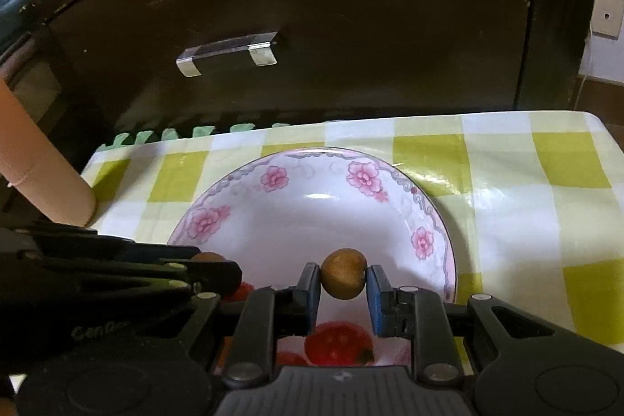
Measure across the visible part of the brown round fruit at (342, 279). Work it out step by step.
Actual size ≈ 2.2 cm
Opposite edges: (340, 299), (346, 248)
Size in pixels = sqrt((346 - 340)^2 + (299 - 248)^2) = 51 px
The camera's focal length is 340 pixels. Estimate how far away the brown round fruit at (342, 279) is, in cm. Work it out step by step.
Depth = focal length * actual size / size in pixels = 340 * 2.2 / 51 = 14.7 cm
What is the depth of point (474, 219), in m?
0.206
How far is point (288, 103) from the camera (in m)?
0.282
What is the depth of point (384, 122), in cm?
26.8
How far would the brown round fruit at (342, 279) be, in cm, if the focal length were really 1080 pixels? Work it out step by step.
Depth = focal length * actual size / size in pixels = 1080 * 2.2 / 51 = 46.6 cm
